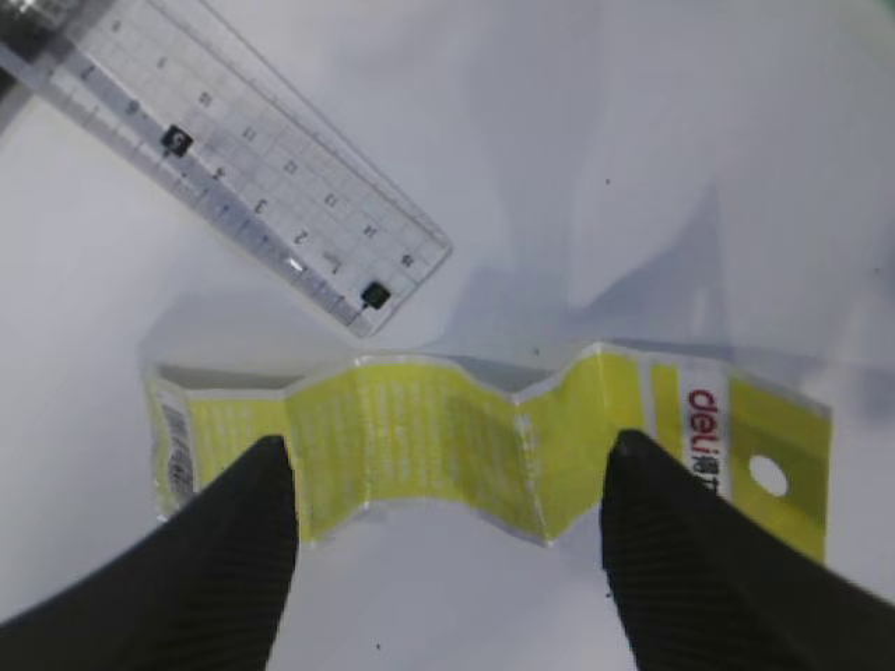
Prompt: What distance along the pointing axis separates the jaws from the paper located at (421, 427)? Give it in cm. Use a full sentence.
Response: The remaining forward travel before the fingers are even with the paper located at (421, 427) is 3.0 cm.

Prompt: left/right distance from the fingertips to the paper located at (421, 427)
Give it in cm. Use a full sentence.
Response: In the left-right direction, the paper located at (421, 427) is displaced from the claw by 0.5 cm to the left.

